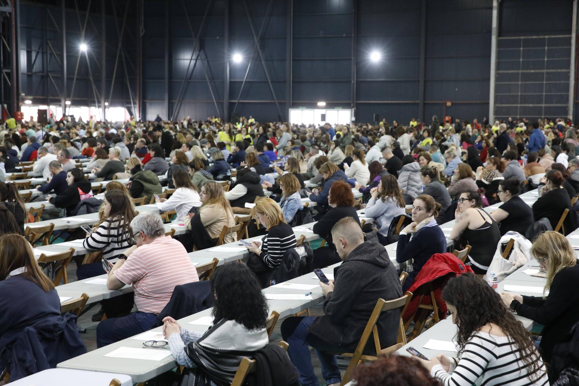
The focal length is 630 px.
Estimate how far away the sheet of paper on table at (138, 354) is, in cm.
304.3
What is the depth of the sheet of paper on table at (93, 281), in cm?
451.2
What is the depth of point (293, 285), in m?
4.449
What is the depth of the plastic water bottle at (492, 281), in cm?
434.8
